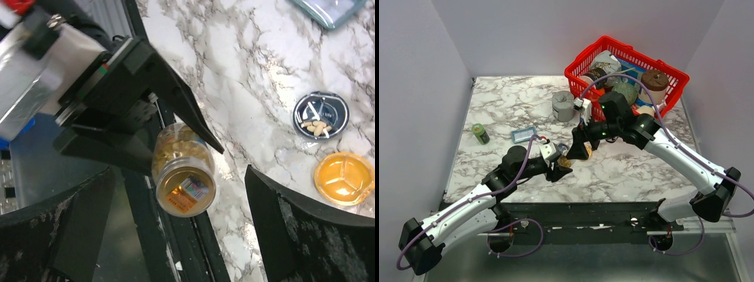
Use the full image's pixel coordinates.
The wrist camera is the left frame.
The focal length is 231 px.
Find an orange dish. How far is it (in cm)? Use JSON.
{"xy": [343, 178], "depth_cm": 33.2}
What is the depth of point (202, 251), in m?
0.42
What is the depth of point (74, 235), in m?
0.09
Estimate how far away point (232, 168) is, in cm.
40.8
